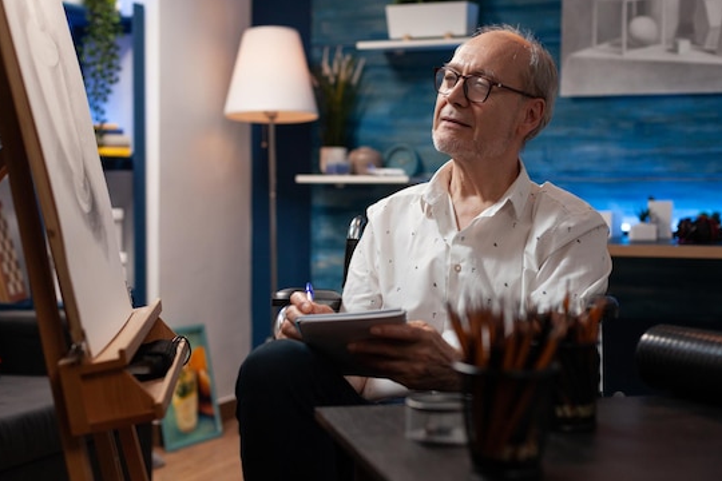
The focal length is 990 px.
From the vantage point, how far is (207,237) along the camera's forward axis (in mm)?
4301

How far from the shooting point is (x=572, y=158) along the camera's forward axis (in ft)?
13.3

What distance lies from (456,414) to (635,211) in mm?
2959

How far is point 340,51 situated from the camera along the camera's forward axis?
4423 millimetres

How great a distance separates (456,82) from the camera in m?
2.29

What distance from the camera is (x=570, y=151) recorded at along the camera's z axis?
4.05 metres

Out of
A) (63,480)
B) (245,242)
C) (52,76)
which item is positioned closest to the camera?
(52,76)

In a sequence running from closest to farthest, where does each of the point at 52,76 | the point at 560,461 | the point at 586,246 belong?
the point at 560,461, the point at 52,76, the point at 586,246

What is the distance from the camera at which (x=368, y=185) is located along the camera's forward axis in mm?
4419

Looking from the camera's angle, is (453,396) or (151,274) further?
(151,274)

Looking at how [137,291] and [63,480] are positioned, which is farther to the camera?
[137,291]

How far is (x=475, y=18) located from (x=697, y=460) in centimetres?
315

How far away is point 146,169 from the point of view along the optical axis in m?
3.95

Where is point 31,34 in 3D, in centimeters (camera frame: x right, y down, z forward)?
(-55, -35, 167)

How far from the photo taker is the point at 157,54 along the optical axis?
3.92 meters

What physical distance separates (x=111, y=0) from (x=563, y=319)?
3011mm

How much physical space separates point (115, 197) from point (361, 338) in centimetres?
266

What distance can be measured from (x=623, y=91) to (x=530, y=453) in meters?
3.14

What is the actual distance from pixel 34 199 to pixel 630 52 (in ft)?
9.73

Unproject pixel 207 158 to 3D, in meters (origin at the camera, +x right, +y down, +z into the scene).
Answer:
(-0.66, -0.35, 4.26)

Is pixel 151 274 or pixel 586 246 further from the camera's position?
pixel 151 274

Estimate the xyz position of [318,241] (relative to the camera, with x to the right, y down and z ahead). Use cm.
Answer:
(-19, 0, 451)

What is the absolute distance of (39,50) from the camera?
5.59 feet
